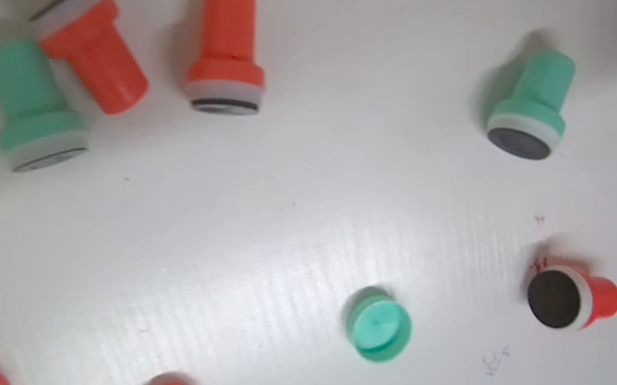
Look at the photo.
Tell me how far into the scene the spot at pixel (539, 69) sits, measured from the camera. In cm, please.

About 20.6 centimeters.

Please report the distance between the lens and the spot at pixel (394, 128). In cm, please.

Roughly 20.4 centimeters from the viewpoint.

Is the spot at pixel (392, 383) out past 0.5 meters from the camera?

no

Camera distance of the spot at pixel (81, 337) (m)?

About 0.182 meters.

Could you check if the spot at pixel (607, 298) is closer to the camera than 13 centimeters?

no

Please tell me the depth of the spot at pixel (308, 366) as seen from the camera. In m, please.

0.213 meters or so.

